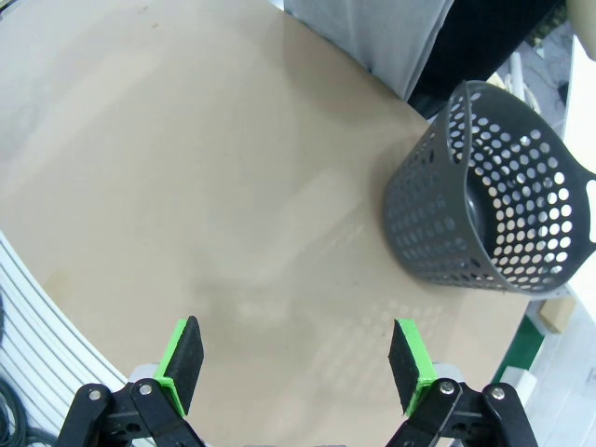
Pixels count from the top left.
Which one is deeper in the image, the spot at pixel <29, 202> or the pants located at <373, 37>? the pants located at <373, 37>
what is distance of the spot at pixel <143, 234> to the camera
Roughly is fine. 40 centimeters
How much distance separates the camera from the spot at pixel <559, 50>? Roughly is fine. 202 centimeters
